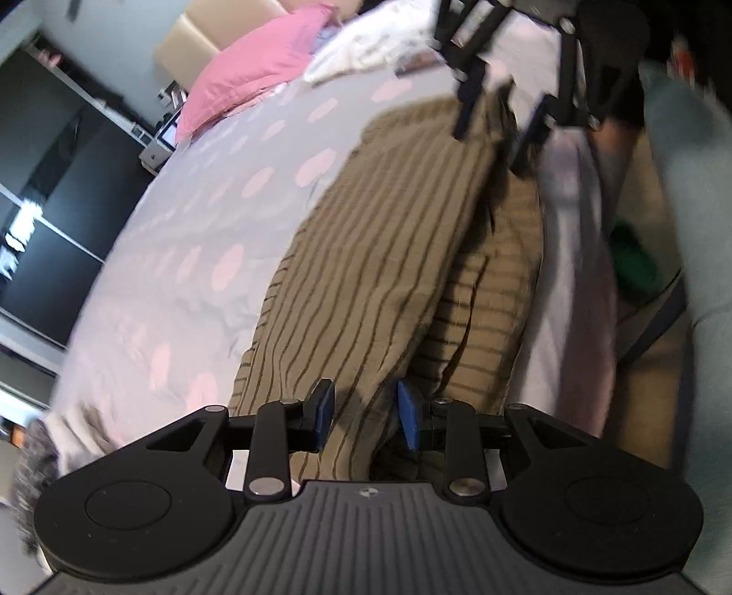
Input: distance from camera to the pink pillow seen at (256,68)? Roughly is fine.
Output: 742 mm
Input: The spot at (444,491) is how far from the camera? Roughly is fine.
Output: 56 mm
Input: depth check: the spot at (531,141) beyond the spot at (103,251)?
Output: No
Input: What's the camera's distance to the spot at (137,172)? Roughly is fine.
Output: 1583 mm
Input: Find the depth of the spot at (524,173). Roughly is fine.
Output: 182 mm
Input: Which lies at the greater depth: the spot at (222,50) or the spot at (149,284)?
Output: The spot at (222,50)
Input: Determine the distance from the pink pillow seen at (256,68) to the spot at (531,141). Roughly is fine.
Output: 911 mm
